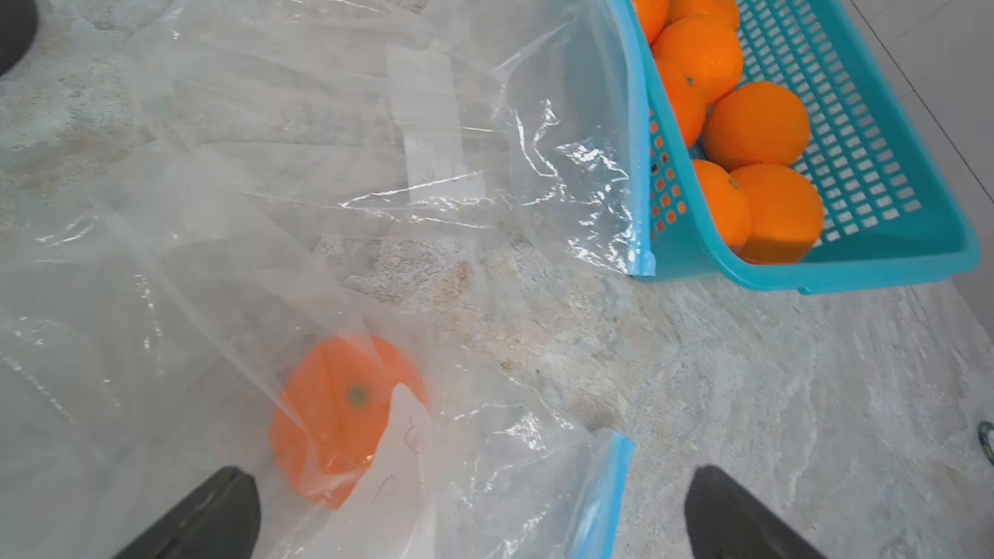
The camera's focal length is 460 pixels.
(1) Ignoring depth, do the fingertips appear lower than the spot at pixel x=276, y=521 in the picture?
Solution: no
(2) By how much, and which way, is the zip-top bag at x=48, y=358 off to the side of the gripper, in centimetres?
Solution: left 19.8 cm
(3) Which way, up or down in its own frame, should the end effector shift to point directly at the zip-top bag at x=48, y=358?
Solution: down
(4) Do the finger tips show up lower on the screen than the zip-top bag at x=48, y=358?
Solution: yes
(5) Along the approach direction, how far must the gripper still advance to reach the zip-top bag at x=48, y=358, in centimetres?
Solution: 9.7 cm
